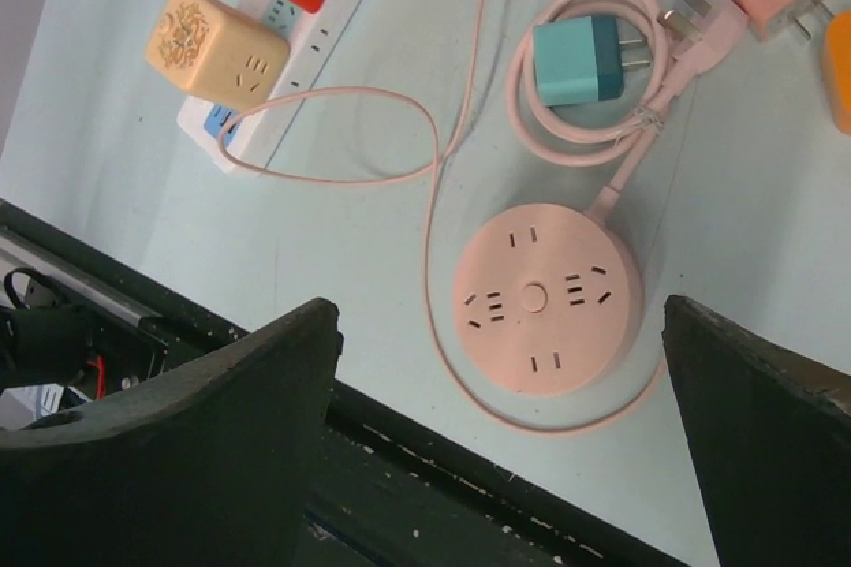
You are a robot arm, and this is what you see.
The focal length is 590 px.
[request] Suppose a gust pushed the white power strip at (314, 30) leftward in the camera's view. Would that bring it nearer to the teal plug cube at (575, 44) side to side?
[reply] No.
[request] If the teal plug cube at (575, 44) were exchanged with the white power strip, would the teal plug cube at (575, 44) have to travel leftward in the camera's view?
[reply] Yes.
